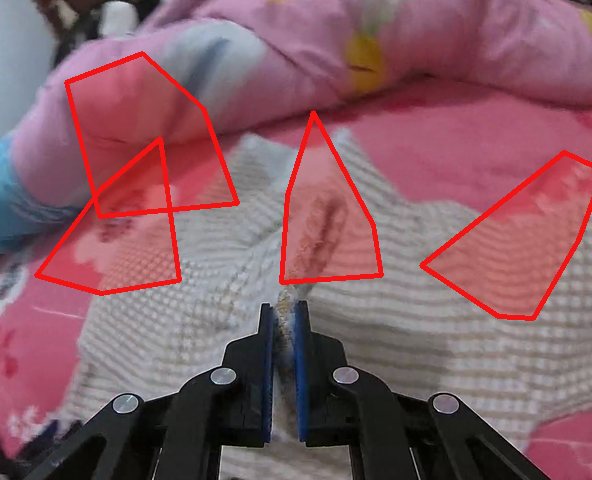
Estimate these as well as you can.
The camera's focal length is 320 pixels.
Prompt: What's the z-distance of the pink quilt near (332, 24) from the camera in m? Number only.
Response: 0.367

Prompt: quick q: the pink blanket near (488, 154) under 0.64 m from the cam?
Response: Yes

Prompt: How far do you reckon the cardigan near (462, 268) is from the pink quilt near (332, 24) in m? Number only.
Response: 0.355

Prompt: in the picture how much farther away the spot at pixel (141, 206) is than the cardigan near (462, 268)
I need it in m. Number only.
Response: 0.258

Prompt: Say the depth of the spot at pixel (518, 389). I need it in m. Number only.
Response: 0.156

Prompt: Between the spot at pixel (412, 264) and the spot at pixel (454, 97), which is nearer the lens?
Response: spot at pixel (412, 264)

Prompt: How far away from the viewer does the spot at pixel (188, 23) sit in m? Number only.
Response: 0.395

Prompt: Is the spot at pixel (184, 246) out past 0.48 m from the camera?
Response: No

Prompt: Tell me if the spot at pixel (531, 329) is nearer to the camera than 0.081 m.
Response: No

